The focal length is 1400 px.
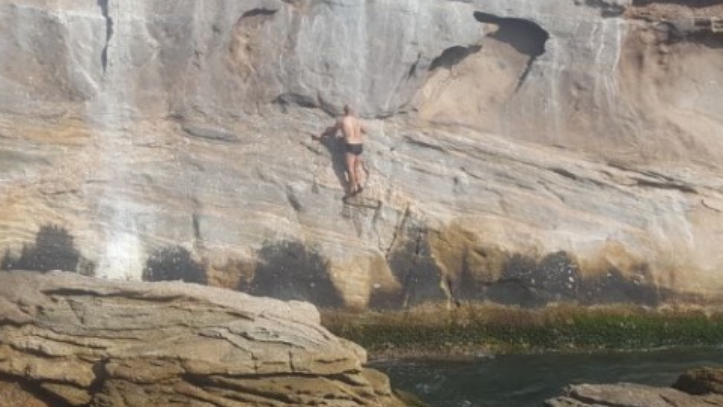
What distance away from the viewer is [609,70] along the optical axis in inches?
508

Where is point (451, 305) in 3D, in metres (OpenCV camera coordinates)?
(0.80, 0.90, 12.43)

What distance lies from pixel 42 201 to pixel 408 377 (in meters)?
3.53

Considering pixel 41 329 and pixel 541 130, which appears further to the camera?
pixel 541 130

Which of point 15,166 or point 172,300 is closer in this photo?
point 172,300

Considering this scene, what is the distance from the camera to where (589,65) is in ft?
42.1

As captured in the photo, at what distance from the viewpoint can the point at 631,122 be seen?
13.0m

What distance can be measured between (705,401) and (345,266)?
16.6 ft

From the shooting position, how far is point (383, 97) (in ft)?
41.5

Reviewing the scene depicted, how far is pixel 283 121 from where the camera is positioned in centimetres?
1257

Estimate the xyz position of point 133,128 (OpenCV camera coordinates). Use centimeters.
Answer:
(-200, -66, 1238)

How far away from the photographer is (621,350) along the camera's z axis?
1229cm

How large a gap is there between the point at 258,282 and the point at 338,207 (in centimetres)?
97

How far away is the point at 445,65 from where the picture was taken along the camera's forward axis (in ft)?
42.4

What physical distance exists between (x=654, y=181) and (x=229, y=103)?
399 centimetres

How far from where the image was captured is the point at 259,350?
9.17 m

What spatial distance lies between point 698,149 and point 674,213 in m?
0.71

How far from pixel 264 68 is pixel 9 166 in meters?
2.36

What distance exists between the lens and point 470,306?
12.4 m

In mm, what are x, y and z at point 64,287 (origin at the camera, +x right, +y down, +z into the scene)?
(-2041, 572, 9731)

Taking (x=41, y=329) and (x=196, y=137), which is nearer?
(x=41, y=329)
